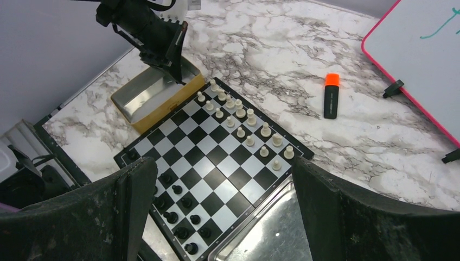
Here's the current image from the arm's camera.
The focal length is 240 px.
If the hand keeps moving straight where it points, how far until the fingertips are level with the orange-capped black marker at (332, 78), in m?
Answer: 0.315 m
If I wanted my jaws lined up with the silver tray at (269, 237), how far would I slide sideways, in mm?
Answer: 65 mm to the right
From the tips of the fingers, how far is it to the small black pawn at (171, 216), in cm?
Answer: 29.1 cm
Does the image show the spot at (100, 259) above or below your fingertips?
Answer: Below
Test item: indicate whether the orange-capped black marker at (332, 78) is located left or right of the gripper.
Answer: Right
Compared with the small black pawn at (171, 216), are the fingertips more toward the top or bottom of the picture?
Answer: Top
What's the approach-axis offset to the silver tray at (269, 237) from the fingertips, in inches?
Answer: 1.1 in
